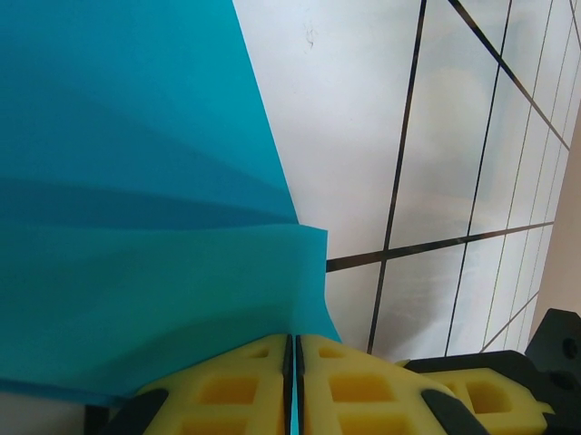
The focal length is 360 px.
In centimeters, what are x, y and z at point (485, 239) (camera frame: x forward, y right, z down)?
(23.7, 13.1, 1.3)

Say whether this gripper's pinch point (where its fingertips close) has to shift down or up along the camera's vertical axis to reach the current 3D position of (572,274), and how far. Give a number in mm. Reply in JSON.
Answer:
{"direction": "down", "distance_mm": 47}

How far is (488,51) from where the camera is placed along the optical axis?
179 millimetres

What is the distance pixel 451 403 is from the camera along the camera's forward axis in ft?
0.20

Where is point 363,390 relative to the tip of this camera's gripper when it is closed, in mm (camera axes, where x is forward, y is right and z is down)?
(-22, 14, 0)

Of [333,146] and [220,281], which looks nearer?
[220,281]

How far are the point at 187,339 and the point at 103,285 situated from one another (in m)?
0.02

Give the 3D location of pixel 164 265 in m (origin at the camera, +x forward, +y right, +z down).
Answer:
(0.065, -0.023, 0.008)

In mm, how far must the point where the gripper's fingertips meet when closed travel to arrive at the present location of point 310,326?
9

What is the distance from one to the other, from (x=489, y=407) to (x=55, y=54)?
135mm

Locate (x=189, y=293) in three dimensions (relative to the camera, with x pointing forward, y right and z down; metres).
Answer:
(0.070, -0.019, 0.014)

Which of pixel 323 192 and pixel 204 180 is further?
pixel 323 192

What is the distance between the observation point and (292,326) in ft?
0.31

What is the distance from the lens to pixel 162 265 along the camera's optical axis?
0.214ft

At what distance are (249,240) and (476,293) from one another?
0.22 m

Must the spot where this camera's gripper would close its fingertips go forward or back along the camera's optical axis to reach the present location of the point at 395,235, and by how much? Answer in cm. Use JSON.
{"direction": "forward", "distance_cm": 4.4}

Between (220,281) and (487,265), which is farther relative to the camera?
(487,265)

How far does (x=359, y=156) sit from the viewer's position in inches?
4.33

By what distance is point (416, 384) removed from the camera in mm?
66

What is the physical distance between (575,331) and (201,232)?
0.421ft

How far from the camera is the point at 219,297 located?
0.247 ft

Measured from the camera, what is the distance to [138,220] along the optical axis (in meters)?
0.06

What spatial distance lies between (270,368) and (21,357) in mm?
42

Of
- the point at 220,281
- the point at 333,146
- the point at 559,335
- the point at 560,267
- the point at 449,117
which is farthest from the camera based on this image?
the point at 560,267

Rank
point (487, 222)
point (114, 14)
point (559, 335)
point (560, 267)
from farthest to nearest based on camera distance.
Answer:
1. point (560, 267)
2. point (487, 222)
3. point (559, 335)
4. point (114, 14)

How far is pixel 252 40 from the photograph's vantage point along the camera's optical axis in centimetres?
7.4

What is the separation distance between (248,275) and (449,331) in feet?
0.58
